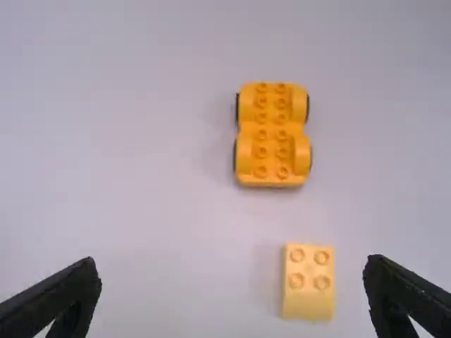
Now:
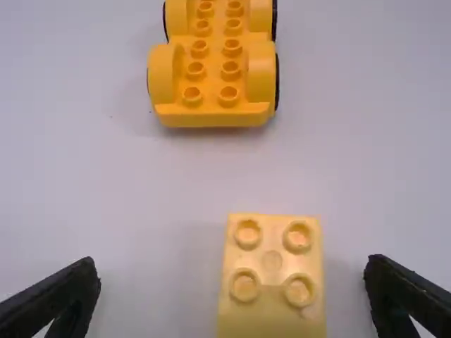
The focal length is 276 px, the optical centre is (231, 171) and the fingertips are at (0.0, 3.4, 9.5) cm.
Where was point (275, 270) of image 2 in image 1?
[311, 273]
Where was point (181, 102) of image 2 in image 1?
[255, 175]
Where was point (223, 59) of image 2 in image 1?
[277, 145]
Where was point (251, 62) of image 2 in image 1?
[296, 152]
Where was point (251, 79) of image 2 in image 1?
[296, 162]
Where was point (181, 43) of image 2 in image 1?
[251, 131]
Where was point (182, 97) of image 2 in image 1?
[256, 172]
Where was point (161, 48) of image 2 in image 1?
[244, 142]
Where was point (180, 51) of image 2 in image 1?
[253, 139]
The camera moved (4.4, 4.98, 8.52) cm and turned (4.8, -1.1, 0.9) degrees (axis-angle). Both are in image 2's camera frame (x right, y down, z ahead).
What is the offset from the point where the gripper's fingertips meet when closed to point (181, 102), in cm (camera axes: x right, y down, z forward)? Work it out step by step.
In image 1: (255, 175)
Lens distortion: small
Corrected for the turn = (255, 175) rotated by (-4.8, 1.1, -0.9) degrees = (261, 198)
Disparity in y = 198 - 102 = 96 px
Pixels from centre = 198 - 171 = 27 px
Depth = (focal length * move down - pixels from centre * move ahead) / disparity = (276 * 4.98 - 27 * 8.52) / 96 = (1374.48 - 230.04) / 96 = 1144.44 / 96 = 11.9 cm
Right of the camera = (x - centre x) * depth / focal length = (181 - 231) * 11.9 / 276 = -2.2 cm
Down from the camera = (y - centre y) * depth / focal length = (102 - 171) * 11.9 / 276 = -3.0 cm
From the fingertips = (right, down, depth) - fingertips = (-2.2, -3.0, 11.9) - (0.0, 3.4, 9.5) = (-2.2, -6.4, 2.4) cm
Between the fingers? no
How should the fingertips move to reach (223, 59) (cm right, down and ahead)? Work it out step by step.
In image 1: (277, 145)
Lens distortion: small
Corrected for the turn = (277, 145) rotated by (-4.8, 1.1, -0.9) degrees = (282, 167)
Disparity in y = 167 - 59 = 108 px
Pixels from centre = 167 - 171 = -4 px
Depth = (focal length * move down - pixels from centre * move ahead) / disparity = (276 * 4.98 - (-4) * 8.52) / 108 = (1374.48 - (-34.08)) / 108 = 1408.56 / 108 = 13.0 cm
Right of the camera = (x - centre x) * depth / focal length = (223 - 231) * 13.0 / 276 = -0.4 cm
Down from the camera = (y - centre y) * depth / focal length = (59 - 171) * 13.0 / 276 = -5.3 cm
From the fingertips = (right, down, depth) - fingertips = (-0.4, -5.3, 13.0) - (0.0, 3.4, 9.5) = (-0.4, -8.7, 3.5) cm
Between the fingers? no
